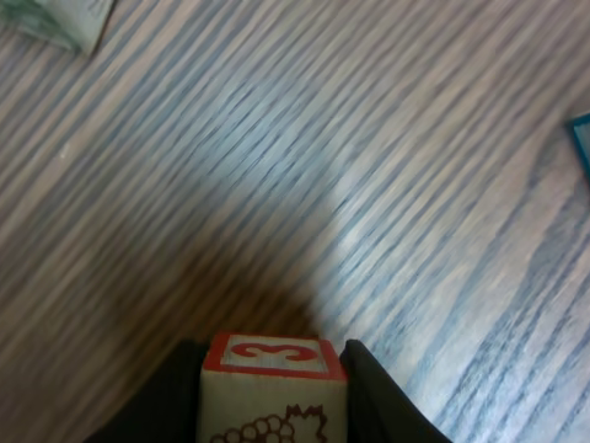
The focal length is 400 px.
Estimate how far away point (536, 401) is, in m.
0.109
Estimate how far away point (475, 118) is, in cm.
10.9
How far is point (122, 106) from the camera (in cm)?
10.6
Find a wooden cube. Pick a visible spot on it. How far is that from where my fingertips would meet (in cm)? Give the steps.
Where the fingertips would meet: pixel (256, 363), depth ≈ 9.5 cm
Wooden cube: pixel (274, 379), depth ≈ 7.6 cm
Ahead = object depth − fingertip depth = 7.6 − 9.5 = -1.9 cm
Right of the fingertips ≈ 0.4 cm
Down from the fingertips ≈ -0.4 cm
Distance = √(ahead² + right² + down²) = √((-1.9)² + 0.4² + (-0.4)²) = 2.0 cm
